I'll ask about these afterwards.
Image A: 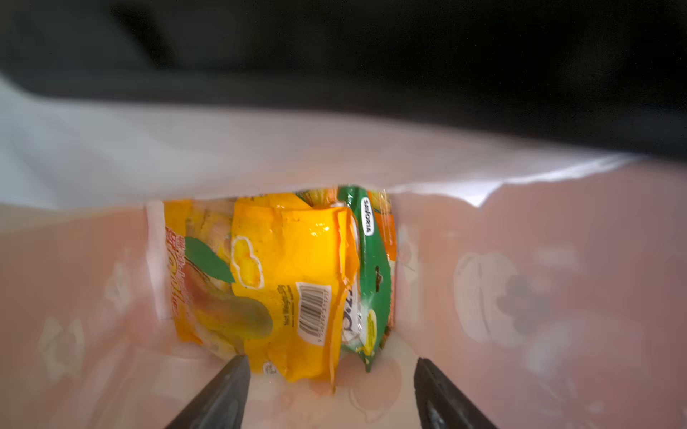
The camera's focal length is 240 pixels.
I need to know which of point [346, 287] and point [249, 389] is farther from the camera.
point [249, 389]
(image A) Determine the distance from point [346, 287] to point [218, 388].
about 10.7 centimetres
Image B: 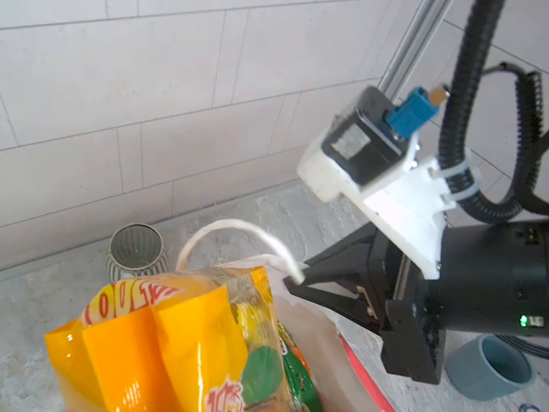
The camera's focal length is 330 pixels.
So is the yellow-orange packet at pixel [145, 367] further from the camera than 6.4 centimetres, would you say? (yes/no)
yes
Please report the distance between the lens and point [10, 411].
about 33.6 centimetres
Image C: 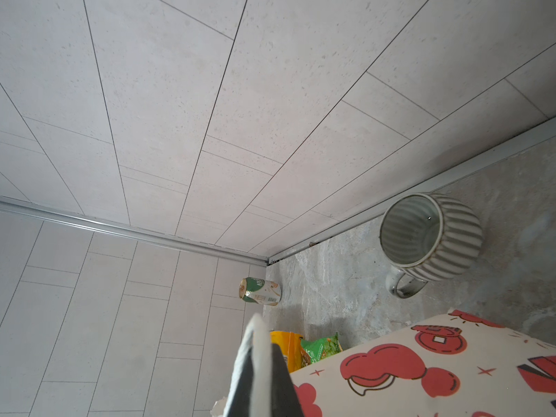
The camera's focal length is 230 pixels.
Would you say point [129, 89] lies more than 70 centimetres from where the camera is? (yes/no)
no
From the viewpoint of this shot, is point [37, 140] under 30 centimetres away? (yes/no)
no
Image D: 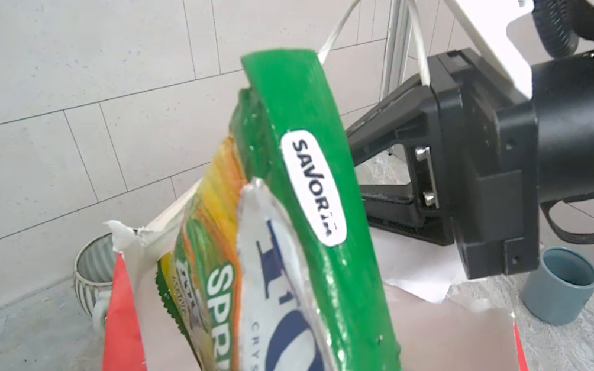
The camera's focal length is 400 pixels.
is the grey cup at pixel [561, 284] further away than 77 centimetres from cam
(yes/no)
no
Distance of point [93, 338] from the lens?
about 49.4 centimetres
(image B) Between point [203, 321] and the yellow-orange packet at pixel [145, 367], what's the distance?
about 2.1 centimetres
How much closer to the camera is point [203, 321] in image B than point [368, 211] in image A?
8.1 centimetres
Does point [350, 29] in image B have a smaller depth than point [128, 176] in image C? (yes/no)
no
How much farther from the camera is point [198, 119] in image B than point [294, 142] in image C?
20.6 centimetres
